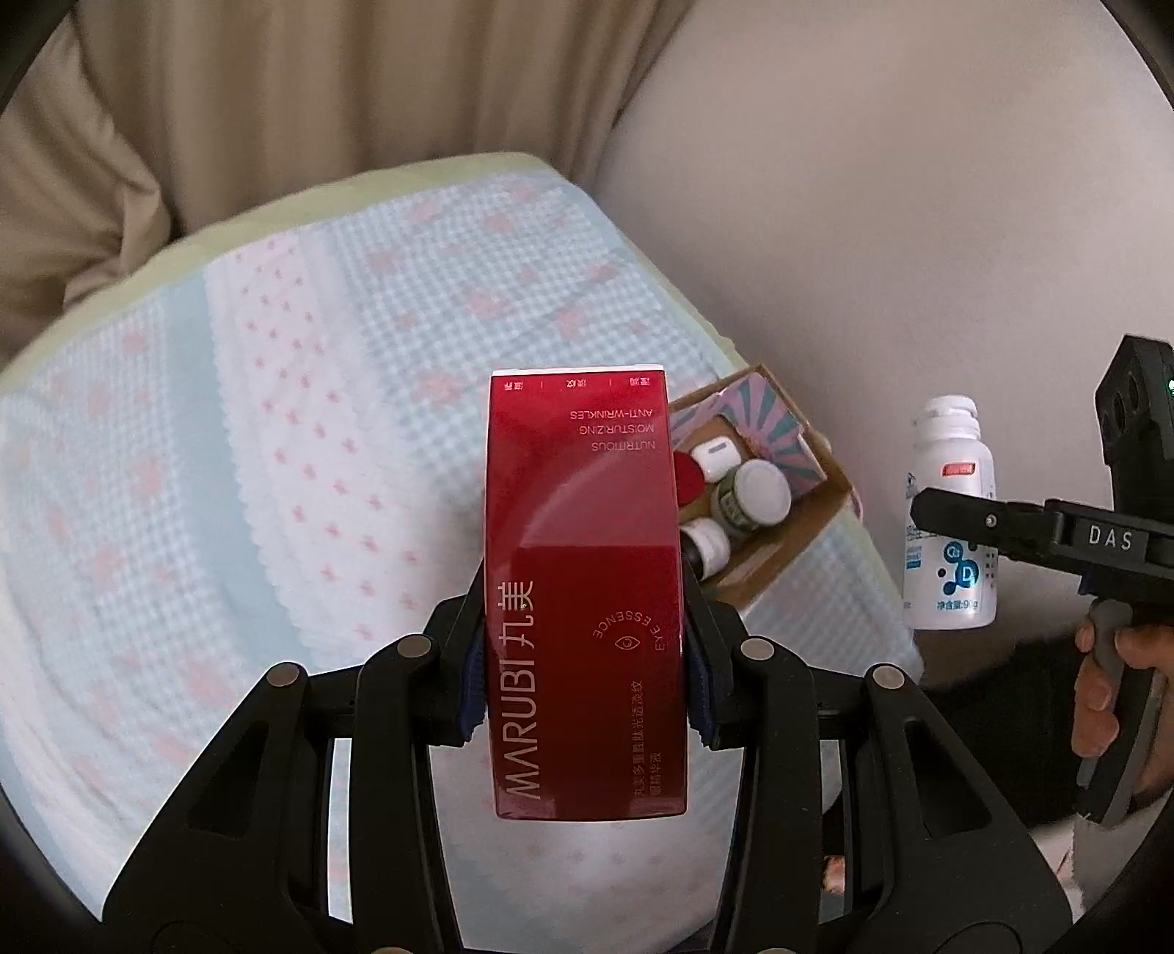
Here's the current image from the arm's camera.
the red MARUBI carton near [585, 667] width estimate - 41 millimeters
